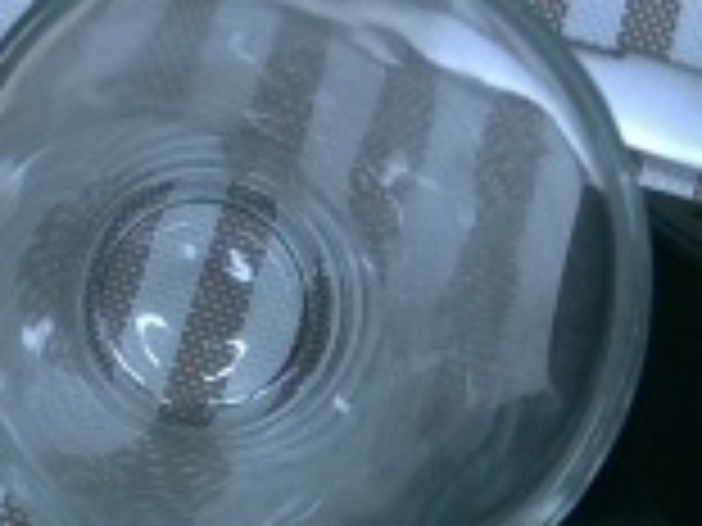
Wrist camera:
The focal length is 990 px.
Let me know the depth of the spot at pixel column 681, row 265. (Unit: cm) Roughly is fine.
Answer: 9 cm
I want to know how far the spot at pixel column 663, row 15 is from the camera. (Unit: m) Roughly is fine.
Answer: 0.22 m
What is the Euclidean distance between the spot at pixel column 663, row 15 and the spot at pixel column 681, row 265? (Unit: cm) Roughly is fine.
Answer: 14 cm
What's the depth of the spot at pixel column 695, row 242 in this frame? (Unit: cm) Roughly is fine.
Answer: 9 cm
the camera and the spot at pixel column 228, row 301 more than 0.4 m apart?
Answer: no
